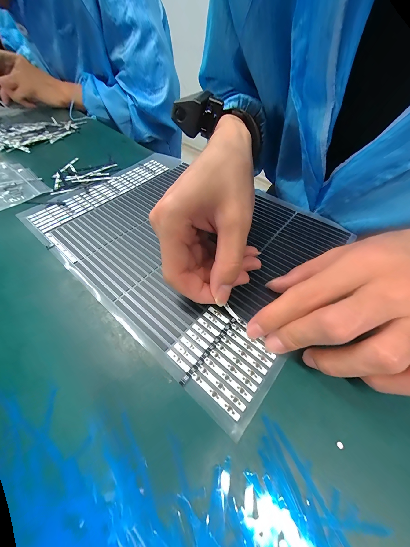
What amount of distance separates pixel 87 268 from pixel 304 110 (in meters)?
0.257

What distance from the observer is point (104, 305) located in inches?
6.64

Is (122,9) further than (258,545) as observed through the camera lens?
Yes

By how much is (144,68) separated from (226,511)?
2.148ft

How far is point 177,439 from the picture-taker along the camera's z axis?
0.401 ft

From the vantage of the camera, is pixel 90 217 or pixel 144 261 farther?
pixel 90 217

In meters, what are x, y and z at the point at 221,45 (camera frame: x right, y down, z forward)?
(0.019, -0.258, 0.231)

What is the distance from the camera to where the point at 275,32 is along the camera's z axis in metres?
0.197

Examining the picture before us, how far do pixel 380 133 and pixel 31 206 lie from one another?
360mm

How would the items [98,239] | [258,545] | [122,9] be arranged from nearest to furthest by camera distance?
[258,545] → [98,239] → [122,9]

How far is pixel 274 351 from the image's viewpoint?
144 mm

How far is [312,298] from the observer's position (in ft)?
0.418

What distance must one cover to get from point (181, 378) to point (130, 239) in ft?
0.491

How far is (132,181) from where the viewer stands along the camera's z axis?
11.23 inches

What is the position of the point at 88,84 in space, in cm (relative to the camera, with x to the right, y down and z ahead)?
(-26.3, -42.8, 46.2)

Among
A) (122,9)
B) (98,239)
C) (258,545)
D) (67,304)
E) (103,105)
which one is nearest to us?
(258,545)

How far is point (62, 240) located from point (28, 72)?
522 mm

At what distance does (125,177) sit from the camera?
29.0cm

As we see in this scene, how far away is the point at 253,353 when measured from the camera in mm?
146

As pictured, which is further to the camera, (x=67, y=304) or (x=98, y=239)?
(x=98, y=239)

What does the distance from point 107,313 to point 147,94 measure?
0.536 meters

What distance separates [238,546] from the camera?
94 mm

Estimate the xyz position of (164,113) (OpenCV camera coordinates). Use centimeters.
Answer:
(-9.7, -38.0, 48.7)
